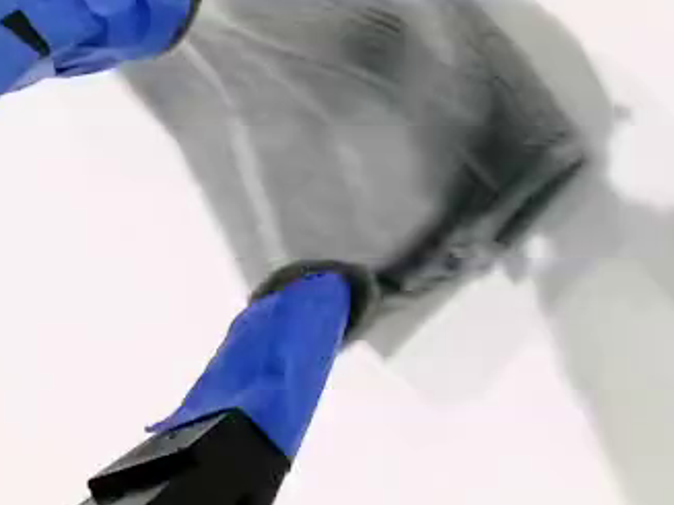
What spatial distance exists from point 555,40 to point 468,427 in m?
0.10

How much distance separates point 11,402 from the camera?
0.36 meters

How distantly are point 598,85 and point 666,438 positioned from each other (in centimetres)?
7.9

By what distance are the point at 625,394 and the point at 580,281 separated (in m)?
0.03

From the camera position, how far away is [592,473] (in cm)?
21.7

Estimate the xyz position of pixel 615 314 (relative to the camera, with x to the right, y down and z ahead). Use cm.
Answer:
(6.1, 1.4, 20.0)

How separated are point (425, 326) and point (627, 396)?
5.3 centimetres

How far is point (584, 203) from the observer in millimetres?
196

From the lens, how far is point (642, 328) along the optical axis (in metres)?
0.20

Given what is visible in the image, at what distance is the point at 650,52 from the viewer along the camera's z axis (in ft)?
0.57

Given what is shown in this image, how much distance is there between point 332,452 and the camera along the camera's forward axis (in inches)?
10.62

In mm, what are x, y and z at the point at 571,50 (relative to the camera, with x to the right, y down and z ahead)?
(48, -41, 185)

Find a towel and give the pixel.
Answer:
(341,46)

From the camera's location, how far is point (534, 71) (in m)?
0.19

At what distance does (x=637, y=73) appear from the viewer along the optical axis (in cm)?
17.8
